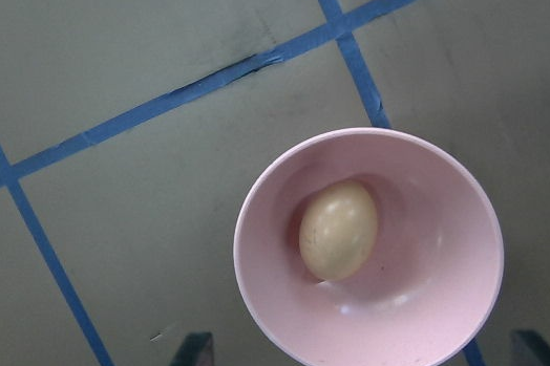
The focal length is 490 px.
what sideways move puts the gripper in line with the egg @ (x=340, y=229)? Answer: 0.2 cm left, more or less.
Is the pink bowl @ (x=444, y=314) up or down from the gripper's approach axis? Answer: Shift down.
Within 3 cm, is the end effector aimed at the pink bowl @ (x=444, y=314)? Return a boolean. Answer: False
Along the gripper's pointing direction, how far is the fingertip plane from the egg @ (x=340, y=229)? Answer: That'd be 10.5 cm.
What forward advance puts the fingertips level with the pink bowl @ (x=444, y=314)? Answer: Approx. 10.0 cm.
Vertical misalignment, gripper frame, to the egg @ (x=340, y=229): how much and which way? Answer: I'd say 1.4 cm up.
